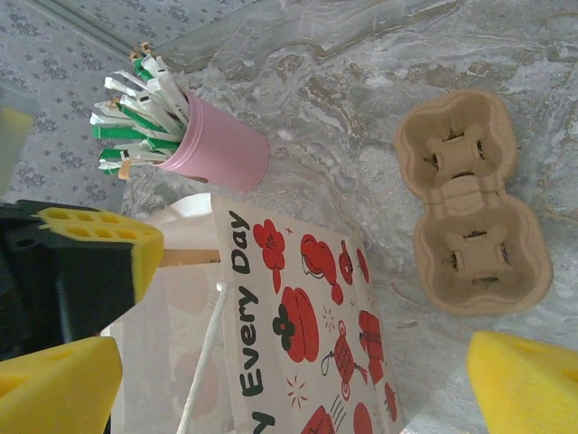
How far is the bag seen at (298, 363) from me, looking through this camera?
A: 0.243 m
B: 0.124 m
A

For alignment with the bag, what lateral step should the arm take? Use m.
right 0.005 m

